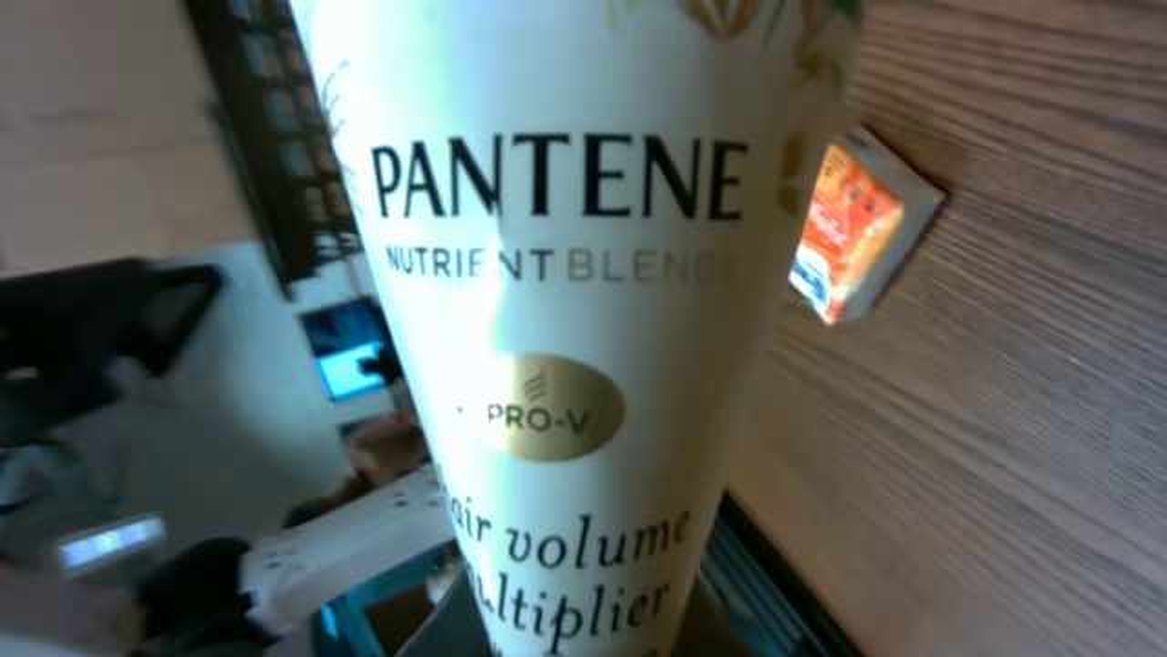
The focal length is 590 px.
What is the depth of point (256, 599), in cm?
43.1
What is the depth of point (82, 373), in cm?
29.8
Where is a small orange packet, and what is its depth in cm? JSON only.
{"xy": [872, 201], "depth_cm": 23.4}
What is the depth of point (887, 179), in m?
0.234
